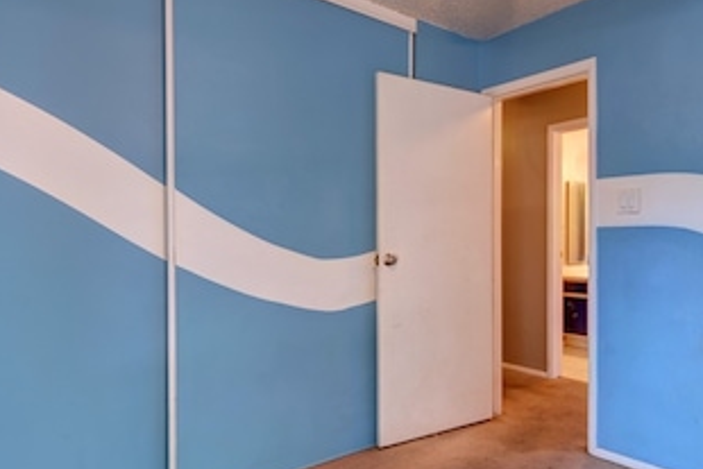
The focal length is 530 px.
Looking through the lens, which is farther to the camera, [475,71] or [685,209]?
[475,71]

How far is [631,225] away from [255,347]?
188 cm

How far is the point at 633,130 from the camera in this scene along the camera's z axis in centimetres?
236

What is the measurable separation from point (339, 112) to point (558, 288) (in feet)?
7.55

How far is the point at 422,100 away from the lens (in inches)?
118

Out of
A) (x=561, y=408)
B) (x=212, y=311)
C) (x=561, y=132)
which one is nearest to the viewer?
(x=212, y=311)

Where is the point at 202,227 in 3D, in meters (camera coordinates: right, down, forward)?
(-0.58, -0.02, 2.52)

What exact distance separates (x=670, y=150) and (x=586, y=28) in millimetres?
848

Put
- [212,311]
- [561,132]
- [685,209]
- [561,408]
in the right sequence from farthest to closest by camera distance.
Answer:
[561,132], [561,408], [212,311], [685,209]

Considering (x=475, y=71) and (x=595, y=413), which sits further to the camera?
(x=475, y=71)

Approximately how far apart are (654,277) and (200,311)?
2.05m

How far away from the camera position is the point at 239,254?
260 cm

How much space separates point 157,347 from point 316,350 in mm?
703

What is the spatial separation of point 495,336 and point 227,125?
6.18ft

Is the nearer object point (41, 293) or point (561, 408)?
point (41, 293)

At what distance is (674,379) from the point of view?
213 centimetres

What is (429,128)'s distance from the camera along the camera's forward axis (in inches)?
119

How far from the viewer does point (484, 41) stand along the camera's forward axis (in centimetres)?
331

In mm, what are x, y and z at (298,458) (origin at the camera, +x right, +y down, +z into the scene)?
(-210, 1096, 2686)

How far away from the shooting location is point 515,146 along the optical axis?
425 centimetres

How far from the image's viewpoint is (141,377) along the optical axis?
2383mm

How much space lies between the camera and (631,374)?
2320 mm

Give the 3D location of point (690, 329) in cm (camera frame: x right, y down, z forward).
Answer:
(154, 43, 208)
